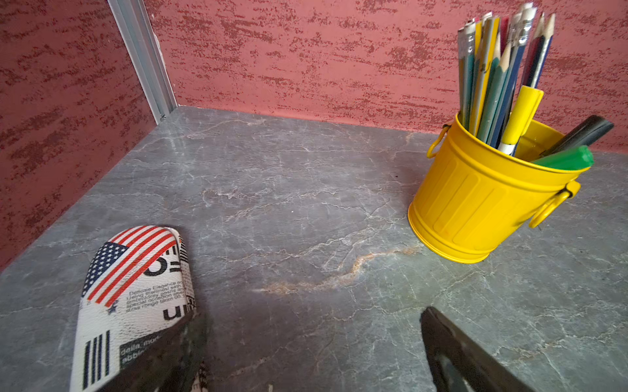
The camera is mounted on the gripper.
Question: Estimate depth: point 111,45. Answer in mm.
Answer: 319 mm

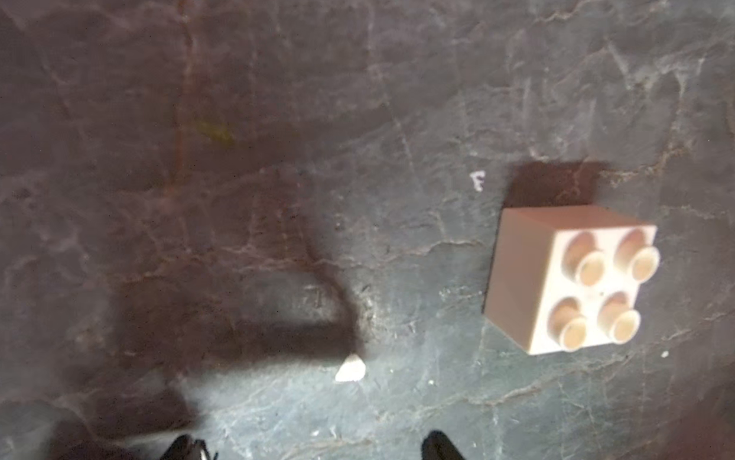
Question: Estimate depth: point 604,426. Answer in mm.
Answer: 167 mm

